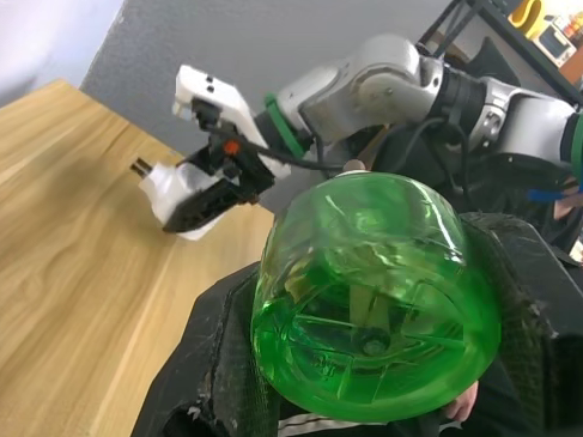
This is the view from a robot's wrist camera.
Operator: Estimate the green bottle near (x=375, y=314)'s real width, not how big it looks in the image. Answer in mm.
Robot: 39 millimeters.
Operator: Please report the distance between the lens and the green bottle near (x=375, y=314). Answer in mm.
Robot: 76 millimeters.
